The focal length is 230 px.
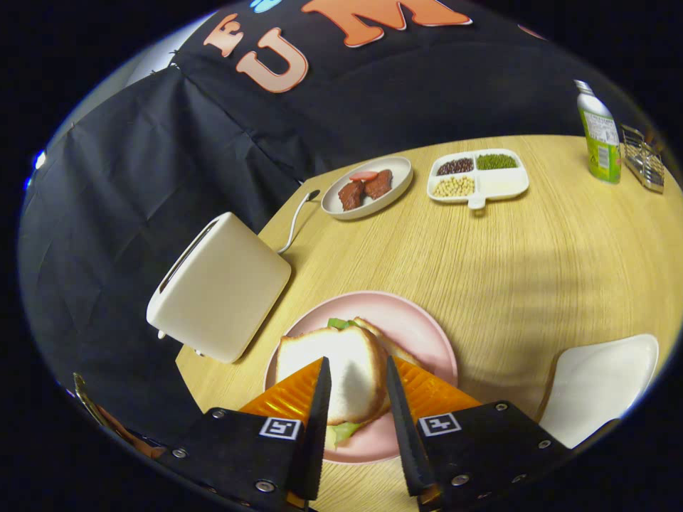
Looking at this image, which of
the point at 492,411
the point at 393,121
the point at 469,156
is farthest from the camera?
the point at 393,121

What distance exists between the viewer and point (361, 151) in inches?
31.06

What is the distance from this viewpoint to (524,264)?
179mm

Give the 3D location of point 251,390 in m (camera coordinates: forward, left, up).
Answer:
(0.257, 0.130, -0.212)

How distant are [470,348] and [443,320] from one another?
0.141 feet

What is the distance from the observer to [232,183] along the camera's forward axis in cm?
91.9

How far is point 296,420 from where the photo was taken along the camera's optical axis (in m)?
0.06

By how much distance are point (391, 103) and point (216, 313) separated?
0.71m

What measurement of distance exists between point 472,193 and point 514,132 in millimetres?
370

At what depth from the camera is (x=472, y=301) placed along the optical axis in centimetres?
19.1

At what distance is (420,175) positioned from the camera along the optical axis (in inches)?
16.19

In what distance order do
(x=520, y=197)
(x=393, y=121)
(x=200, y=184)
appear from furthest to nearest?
(x=200, y=184) > (x=393, y=121) > (x=520, y=197)

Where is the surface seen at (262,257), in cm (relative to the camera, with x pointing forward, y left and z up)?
(34.0, 12.0, -0.2)

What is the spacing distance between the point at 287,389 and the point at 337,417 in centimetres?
6.9

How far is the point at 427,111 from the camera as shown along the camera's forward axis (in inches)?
19.03

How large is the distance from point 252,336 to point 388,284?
0.746 ft

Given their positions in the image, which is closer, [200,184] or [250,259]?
[250,259]

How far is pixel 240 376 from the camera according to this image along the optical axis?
0.29m

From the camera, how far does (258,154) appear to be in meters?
0.92

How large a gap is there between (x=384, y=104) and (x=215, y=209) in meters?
0.79

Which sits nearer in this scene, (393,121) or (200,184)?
(393,121)

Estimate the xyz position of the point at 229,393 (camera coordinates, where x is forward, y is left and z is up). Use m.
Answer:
(0.274, 0.181, -0.242)
